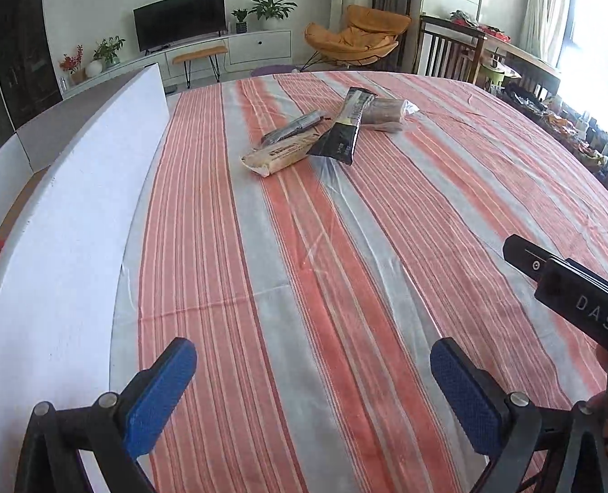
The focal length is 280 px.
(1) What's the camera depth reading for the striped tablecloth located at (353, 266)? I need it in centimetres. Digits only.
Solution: 19.4
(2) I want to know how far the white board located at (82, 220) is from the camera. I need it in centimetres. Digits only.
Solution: 14.3
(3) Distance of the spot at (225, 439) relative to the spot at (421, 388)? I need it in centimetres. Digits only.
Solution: 11.5
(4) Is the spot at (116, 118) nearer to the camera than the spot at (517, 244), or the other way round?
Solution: spot at (517, 244)
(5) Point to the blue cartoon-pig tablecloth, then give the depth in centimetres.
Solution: not in view
